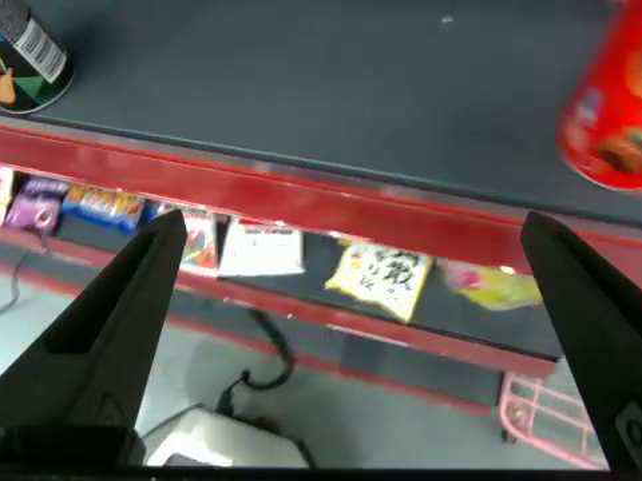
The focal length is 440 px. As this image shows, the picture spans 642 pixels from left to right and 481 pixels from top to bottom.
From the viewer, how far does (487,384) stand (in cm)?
94.0

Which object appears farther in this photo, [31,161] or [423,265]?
[423,265]

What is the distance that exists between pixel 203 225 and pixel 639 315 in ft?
2.148

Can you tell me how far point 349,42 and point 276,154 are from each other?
0.099 m

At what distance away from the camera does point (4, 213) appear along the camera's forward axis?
0.791 metres

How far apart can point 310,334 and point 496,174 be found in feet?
2.776

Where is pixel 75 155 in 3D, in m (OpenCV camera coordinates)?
(-0.175, -0.060, 0.308)

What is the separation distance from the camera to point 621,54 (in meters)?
0.169

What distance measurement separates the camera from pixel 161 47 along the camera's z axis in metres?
0.322

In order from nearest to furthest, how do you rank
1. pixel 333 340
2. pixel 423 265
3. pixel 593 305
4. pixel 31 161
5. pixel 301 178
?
pixel 593 305, pixel 301 178, pixel 31 161, pixel 423 265, pixel 333 340

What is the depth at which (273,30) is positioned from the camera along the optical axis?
0.311m

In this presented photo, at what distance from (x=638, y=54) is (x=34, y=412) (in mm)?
210

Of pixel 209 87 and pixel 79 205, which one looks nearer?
pixel 209 87

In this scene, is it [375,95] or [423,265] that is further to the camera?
[423,265]

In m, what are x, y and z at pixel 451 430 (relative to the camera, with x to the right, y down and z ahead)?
(0.291, 0.426, 0.974)

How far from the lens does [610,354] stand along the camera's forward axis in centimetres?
8.5

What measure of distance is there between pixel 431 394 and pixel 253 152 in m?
0.849

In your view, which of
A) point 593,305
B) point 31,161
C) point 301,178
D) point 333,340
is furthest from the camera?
point 333,340

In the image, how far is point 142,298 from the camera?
9.4 centimetres

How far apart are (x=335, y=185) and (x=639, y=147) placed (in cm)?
14.6

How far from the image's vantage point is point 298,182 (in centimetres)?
26.0

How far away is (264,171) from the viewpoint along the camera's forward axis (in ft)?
0.876

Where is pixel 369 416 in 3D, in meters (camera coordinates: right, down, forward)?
(0.112, 0.406, 1.006)
